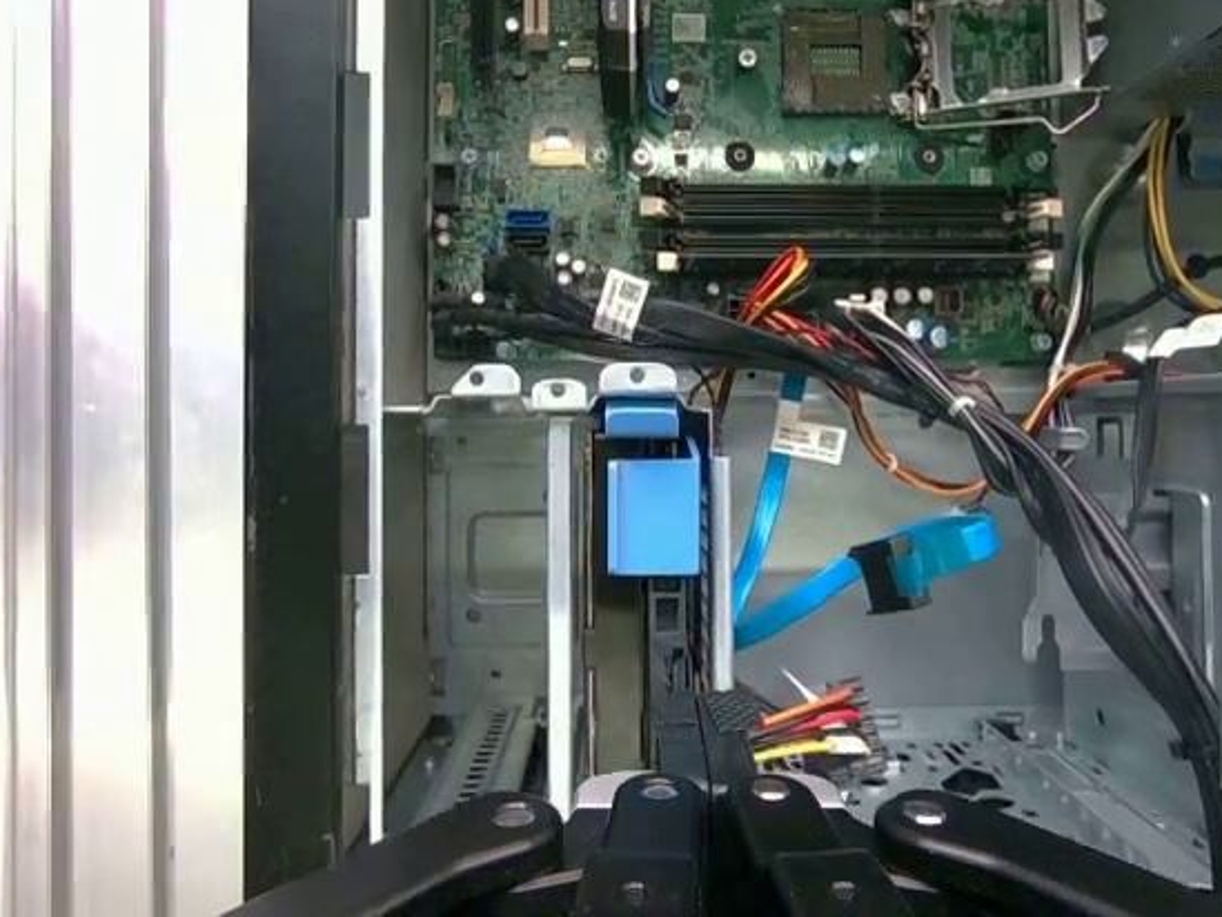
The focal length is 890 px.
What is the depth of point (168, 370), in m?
0.354
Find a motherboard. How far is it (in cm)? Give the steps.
Pixel: (688, 43)
Endpoints: (432, 105), (1009, 105)
Span in the image = 1009 - 432 = 577 px
Actual span ≈ 22.0 cm
Depth = focal length · actual span / span in the image = 890 · 22.0 / 577 = 33.9 cm
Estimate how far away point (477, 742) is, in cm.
30.2
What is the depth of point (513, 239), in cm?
33.6
